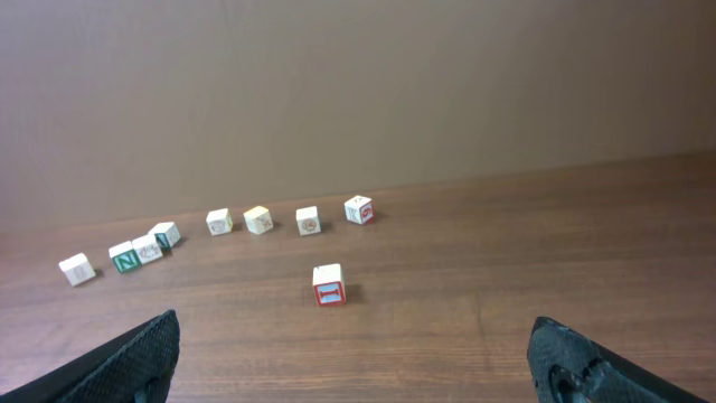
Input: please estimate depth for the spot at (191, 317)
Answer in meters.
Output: 0.40 meters
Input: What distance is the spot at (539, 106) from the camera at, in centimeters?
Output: 55 centimeters
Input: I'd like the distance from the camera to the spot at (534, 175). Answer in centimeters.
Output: 58 centimeters
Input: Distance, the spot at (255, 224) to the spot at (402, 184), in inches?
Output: 10 inches
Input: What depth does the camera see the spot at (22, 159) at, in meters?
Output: 0.65 meters
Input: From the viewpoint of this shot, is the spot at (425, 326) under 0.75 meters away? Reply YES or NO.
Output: YES
